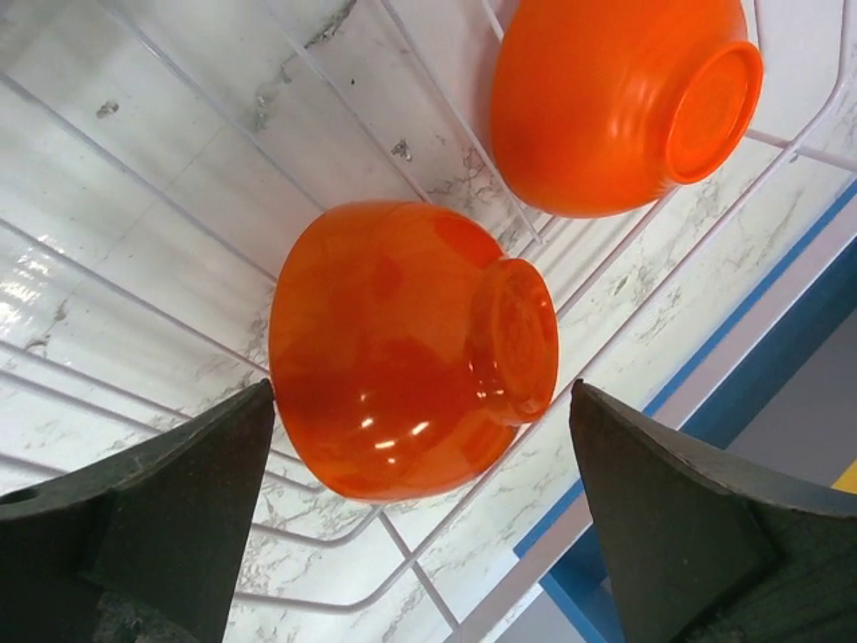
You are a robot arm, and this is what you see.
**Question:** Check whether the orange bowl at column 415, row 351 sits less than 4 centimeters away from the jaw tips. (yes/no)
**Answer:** yes

